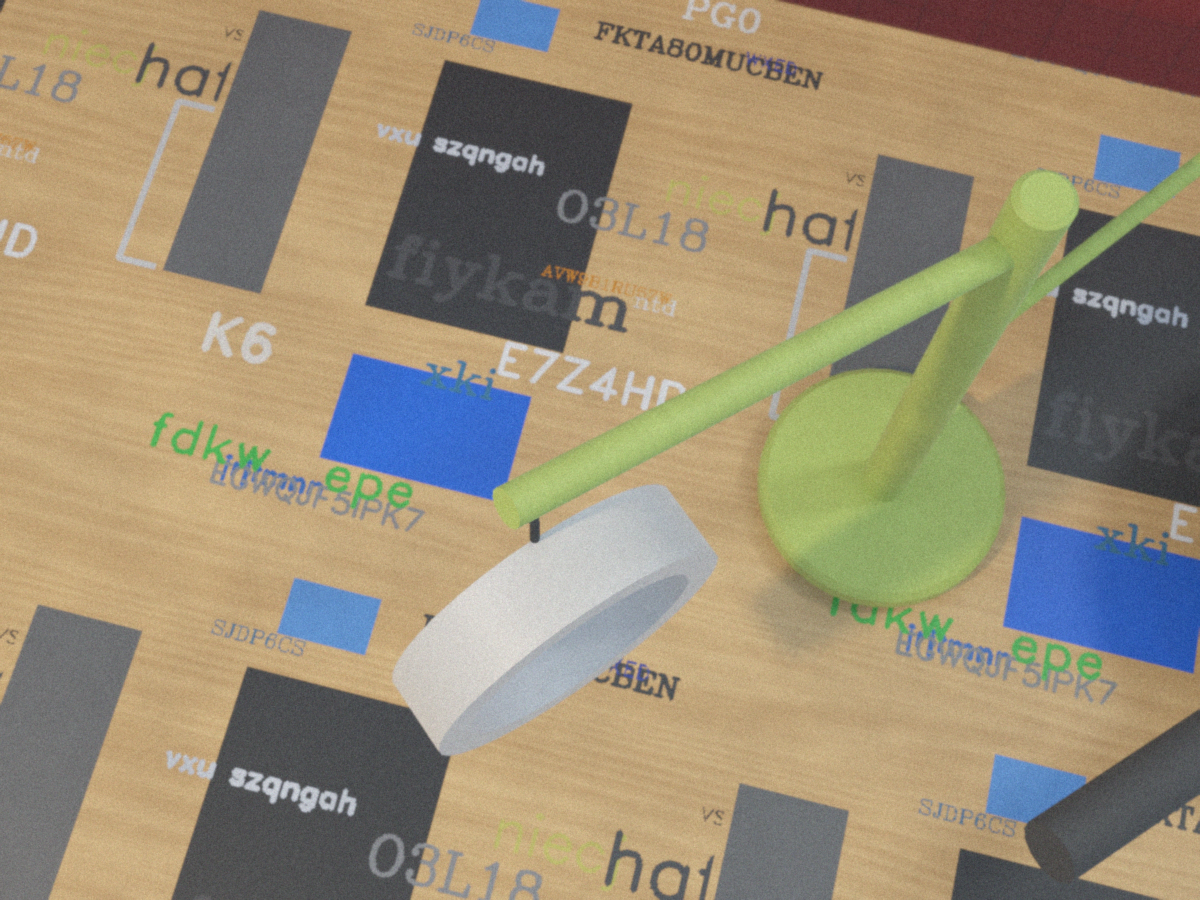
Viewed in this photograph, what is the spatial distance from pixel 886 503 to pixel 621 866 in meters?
0.179

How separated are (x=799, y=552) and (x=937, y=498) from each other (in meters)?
0.062

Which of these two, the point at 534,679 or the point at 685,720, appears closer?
the point at 534,679

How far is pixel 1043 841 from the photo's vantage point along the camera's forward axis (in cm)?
53.4

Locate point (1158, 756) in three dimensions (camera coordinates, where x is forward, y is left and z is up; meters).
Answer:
(0.545, -0.176, -0.097)

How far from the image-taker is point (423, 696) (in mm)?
470

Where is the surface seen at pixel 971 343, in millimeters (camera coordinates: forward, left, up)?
(547, -118, 34)

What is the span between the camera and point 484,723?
0.507 meters

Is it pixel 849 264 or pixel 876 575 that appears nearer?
pixel 876 575

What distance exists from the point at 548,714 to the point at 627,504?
0.231 meters

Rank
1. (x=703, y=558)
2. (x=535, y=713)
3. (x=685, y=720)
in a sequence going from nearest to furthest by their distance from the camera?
(x=703, y=558)
(x=535, y=713)
(x=685, y=720)

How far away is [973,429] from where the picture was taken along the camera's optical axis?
71.1 centimetres

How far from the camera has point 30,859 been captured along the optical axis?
65.5 centimetres

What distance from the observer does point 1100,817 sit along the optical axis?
0.530m

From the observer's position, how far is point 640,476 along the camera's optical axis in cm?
71.4

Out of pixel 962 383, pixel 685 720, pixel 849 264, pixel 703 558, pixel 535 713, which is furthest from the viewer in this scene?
pixel 849 264

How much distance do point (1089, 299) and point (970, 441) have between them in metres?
0.094

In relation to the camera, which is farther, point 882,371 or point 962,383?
point 882,371

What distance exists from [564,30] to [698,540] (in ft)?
1.234

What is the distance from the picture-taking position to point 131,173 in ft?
2.475

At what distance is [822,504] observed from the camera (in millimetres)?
698

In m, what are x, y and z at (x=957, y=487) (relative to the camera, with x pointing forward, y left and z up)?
(0.702, -0.145, -0.015)

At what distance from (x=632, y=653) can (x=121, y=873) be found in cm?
21.3
